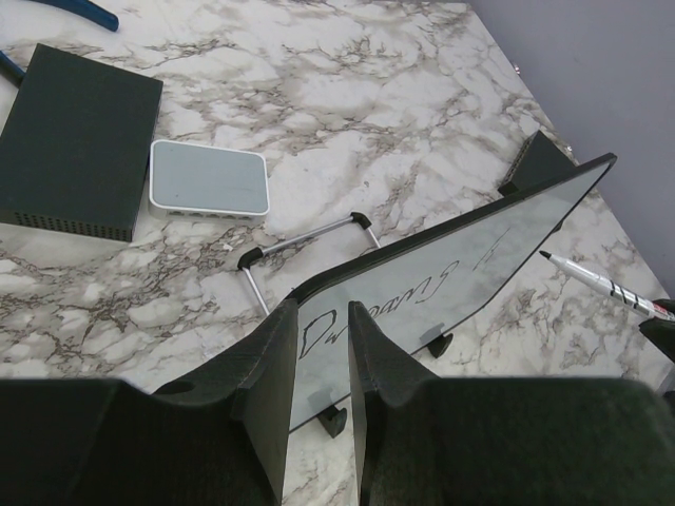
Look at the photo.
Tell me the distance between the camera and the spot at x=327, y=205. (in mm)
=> 443 millimeters
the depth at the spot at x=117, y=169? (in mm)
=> 331 millimeters
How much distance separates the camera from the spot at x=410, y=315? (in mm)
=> 273 millimeters
